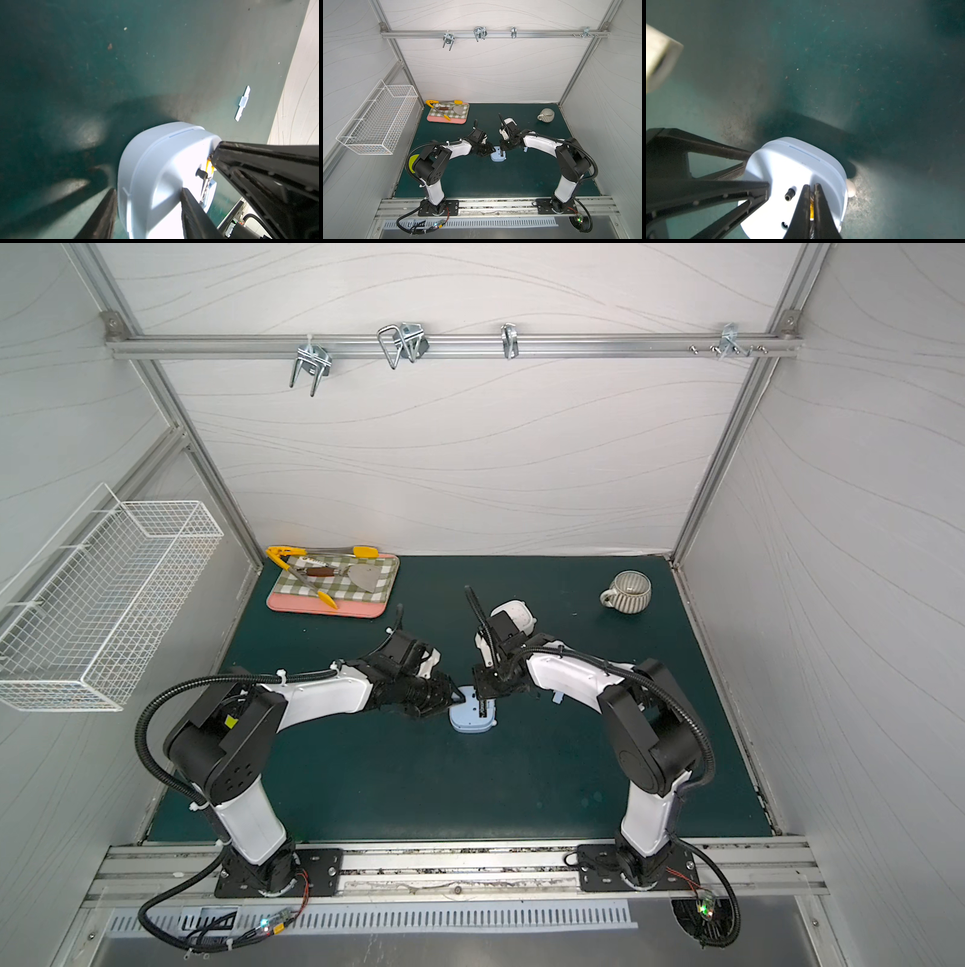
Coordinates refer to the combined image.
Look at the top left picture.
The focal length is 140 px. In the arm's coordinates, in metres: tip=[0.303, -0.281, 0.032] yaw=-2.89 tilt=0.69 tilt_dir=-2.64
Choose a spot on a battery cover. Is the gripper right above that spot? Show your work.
Battery cover: pixel (242, 103)
Where the gripper would land: (148, 198)
Error right in the picture ≈ 0.216 m
Error up in the picture ≈ 0.032 m
Picture right, in the arm's axes = (cos(yaw), sin(yaw)) = (cos(-2.89), sin(-2.89)) = (-0.969, -0.249)
Picture up, in the arm's axes = (-sin(yaw), cos(yaw)) = (0.249, -0.969)
Move = error right × picture right + error up × picture up = 0.216 × (-0.969, -0.249) + 0.032 × (0.249, -0.969) = (-0.201, -0.085) m
New position = tip + move = (0.303, -0.281) + (-0.201, -0.085) = (0.102, -0.366) m
Distance to move = √((-0.201)² + (-0.085)²) = 0.218 m
Lined up (within 0.02 m)? 0.218 ≥ 0.02, so no
